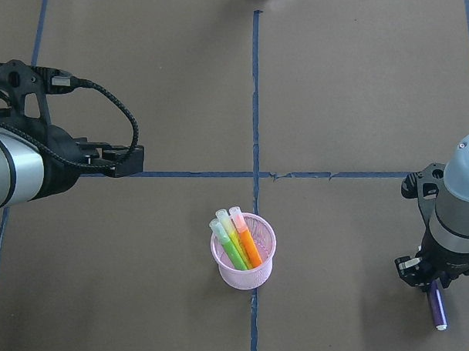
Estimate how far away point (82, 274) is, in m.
0.83
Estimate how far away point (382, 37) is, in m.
1.00
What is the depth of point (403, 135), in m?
0.93
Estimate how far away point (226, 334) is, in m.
0.80
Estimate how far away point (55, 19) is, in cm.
99.8
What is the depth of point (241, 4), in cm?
102.3
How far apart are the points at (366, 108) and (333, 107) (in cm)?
5.7
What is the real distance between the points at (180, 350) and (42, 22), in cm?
66.9
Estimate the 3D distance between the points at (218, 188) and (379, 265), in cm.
28.7
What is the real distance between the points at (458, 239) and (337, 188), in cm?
30.3
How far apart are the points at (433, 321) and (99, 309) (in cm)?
50.3
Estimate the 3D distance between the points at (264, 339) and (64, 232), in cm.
36.2
